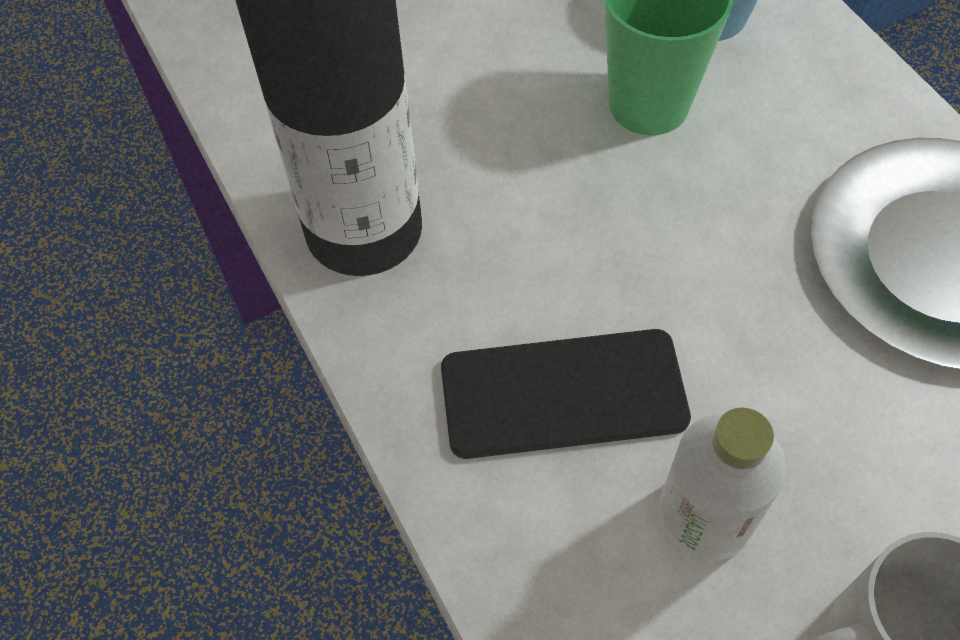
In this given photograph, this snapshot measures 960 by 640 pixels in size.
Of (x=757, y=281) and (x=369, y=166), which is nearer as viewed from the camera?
(x=369, y=166)

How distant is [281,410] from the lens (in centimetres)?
153.6

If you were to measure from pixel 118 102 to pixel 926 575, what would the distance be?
1623 millimetres

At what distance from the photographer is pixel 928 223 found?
30.03 inches

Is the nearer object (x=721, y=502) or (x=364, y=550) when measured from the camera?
(x=721, y=502)

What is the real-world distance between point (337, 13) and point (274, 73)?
0.059m

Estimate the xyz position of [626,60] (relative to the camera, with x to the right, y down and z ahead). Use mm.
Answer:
(105, -186, 747)

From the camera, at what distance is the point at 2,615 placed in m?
1.393

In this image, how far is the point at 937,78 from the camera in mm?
1834

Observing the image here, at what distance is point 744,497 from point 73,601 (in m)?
1.120

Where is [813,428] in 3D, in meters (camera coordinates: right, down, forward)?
(0.220, 0.072, 0.687)

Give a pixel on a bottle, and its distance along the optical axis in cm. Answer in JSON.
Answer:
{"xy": [721, 484], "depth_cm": 56.3}

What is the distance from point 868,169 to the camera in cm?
77.9

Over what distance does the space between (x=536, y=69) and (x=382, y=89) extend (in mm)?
273

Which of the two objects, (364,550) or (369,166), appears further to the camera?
(364,550)

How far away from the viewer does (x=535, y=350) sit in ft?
2.336

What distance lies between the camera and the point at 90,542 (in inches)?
56.73

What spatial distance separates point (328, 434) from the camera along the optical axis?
1515 millimetres
